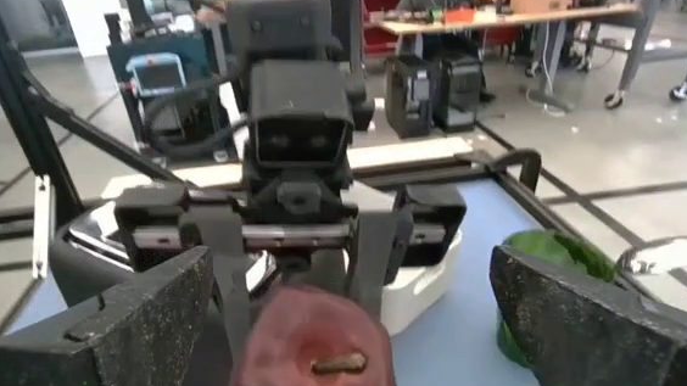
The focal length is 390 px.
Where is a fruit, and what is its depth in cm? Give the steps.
Pixel: (311, 356)
Opposite edges: (245, 347), (390, 347)
Apparent size = 390 - 245 = 145 px
Physical size ≈ 5.0 cm
Depth = focal length * physical size / apparent size = 390 * 5.0 / 145 = 13.4 cm
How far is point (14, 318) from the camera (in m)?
0.485
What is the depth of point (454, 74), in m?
2.726
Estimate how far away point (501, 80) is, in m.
3.810
